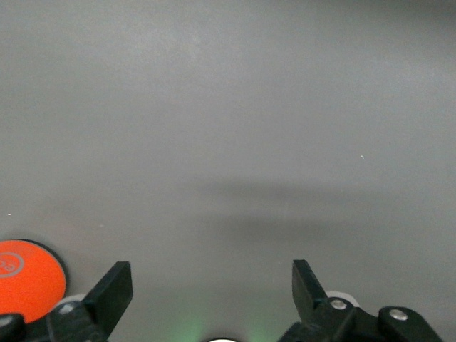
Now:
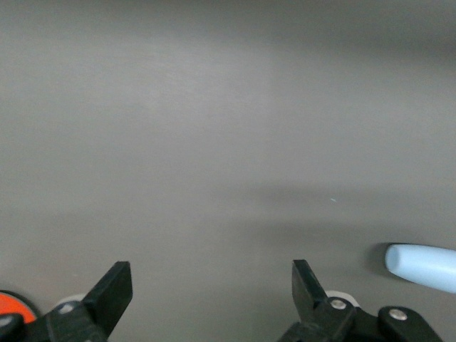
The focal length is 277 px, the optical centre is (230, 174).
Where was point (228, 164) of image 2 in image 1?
[266, 117]
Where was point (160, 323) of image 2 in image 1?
[187, 275]
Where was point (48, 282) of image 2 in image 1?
[74, 233]
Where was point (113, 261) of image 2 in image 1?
[143, 212]
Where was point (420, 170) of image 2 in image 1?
[444, 131]
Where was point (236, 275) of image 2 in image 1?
[265, 228]
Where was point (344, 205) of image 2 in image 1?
[372, 162]
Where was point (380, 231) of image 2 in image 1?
[402, 189]
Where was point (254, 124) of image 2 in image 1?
[295, 77]
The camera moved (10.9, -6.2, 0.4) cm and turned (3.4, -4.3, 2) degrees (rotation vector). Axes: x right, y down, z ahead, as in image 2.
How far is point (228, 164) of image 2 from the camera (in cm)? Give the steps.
Same point in image 1: (266, 117)
Lens distortion: small
Corrected for the turn = (266, 117) rotated by (-3.4, 4.3, -2) degrees = (285, 132)
Parallax in x = 285 − 228 = 57 px
Pixels from centre = 285 − 230 = 55 px
Depth = (focal length × move right − pixels from centre × move ahead) / parallax = (277 × 10.9 − 55 × 0.4) / 57 = (3019.3 − 22) / 57 = 2997.3 / 57 = 52.6 cm
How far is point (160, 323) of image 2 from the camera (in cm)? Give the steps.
Same point in image 1: (187, 275)
Lens distortion: small
Corrected for the turn = (187, 275) rotated by (-3.4, 4.3, -2) degrees = (211, 294)
Parallax in x = 211 − 160 = 51 px
Pixels from centre = 211 − 230 = -19 px
Depth = (focal length × move right − pixels from centre × move ahead) / parallax = (277 × 10.9 − (-19) × 0.4) / 51 = (3019.3 − (-7.6)) / 51 = 3026.9 / 51 = 59.4 cm
